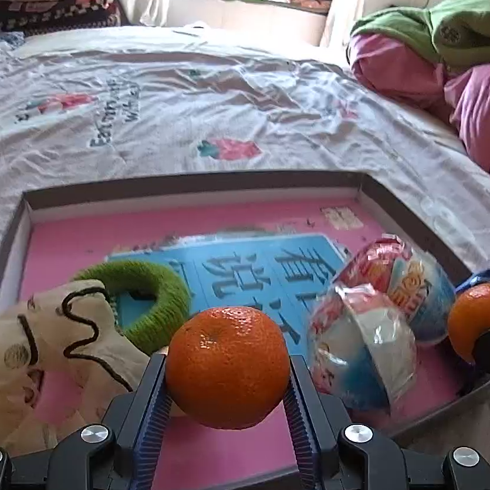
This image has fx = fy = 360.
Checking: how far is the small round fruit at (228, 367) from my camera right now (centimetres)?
9.7
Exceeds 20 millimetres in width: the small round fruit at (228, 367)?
Yes.
